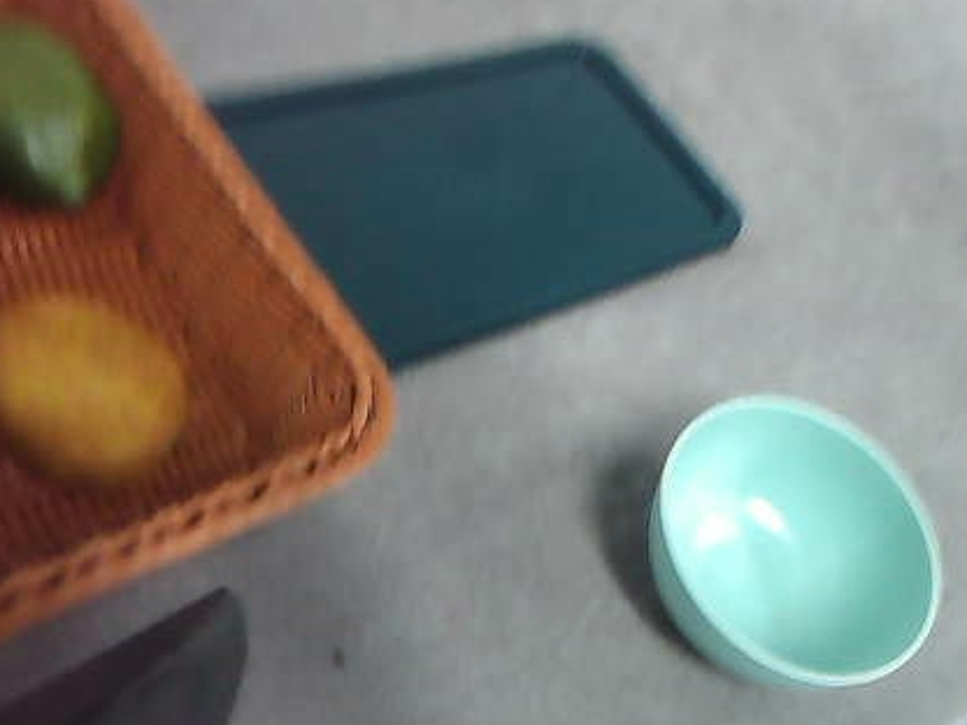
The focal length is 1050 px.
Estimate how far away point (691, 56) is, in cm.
65.6
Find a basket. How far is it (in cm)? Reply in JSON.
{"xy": [275, 359], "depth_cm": 38.4}
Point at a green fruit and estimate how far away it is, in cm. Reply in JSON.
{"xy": [26, 112], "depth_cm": 38.1}
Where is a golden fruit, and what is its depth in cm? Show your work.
Position in the image: (75, 386)
Edge pixels: (30, 458), (124, 317)
Apparent span = √((124 - 30)² + (458 - 317)²) = 169 px
Actual span ≈ 5.5 cm
Depth = focal length · actual span / apparent span = 1050 · 5.5 / 169 = 34.2 cm
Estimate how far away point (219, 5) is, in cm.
53.0
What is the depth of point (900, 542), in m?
0.437
